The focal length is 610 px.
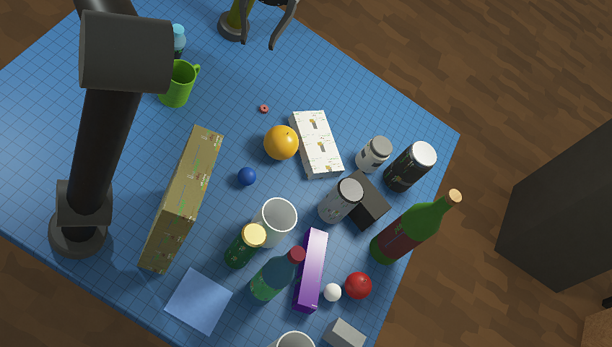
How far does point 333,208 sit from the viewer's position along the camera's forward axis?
138.1 cm

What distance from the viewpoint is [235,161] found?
55.96 inches

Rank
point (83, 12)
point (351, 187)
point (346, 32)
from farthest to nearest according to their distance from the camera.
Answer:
point (346, 32)
point (351, 187)
point (83, 12)

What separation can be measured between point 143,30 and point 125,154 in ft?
2.387

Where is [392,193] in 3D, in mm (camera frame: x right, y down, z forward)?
(223, 51, 1560)

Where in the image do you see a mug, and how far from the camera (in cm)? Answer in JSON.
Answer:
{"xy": [180, 90], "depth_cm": 136.9}

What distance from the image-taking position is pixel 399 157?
1505 millimetres

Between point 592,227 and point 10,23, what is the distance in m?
2.199

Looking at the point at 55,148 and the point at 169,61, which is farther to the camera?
the point at 55,148

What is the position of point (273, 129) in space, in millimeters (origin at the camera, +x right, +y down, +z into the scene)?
(-75, -102, 1425)

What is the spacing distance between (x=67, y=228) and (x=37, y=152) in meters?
0.223

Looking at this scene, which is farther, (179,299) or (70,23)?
(70,23)

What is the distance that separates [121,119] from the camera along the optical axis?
742 millimetres

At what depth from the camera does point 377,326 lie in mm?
1360

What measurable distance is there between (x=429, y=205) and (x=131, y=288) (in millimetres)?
626

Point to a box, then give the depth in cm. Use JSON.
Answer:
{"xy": [310, 272], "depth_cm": 131.6}

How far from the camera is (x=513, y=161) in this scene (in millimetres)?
2827

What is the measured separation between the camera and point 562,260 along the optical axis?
238.4cm

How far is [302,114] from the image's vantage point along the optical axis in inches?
59.86

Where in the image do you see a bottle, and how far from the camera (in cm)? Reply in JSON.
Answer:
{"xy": [273, 277], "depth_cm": 115.4}
